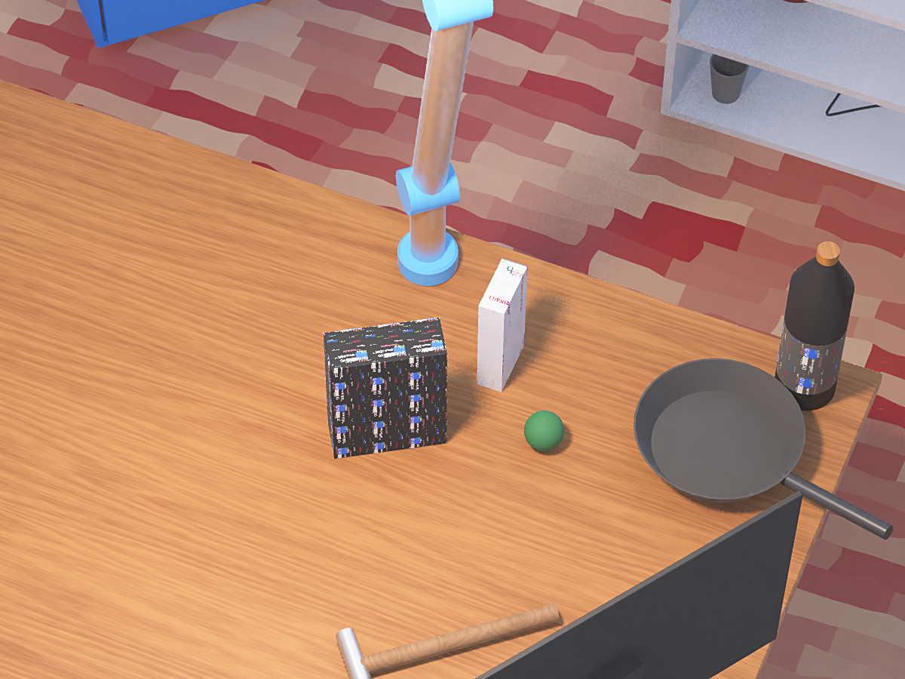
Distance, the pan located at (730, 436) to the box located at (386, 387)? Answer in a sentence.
From the pan located at (730, 436) to the box located at (386, 387) it is 0.51 meters.
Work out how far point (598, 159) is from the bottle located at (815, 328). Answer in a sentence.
Point (598, 159) and the bottle located at (815, 328) are 1.29 meters apart.
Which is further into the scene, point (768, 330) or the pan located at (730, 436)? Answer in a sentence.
Between point (768, 330) and the pan located at (730, 436), the one lying at greater depth is point (768, 330).
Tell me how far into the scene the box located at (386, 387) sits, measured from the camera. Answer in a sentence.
Seen from the camera, the box located at (386, 387) lies at a depth of 3.91 meters.
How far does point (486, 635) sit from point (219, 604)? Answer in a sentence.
Taking depth into account, point (219, 604) and point (486, 635) are 0.37 meters apart.
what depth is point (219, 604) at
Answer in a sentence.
Point (219, 604) lies at roughly 3.88 meters from the camera.
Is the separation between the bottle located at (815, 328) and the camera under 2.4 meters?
no
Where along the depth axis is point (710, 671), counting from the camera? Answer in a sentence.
Measured from the camera, point (710, 671) is 3.72 meters away.
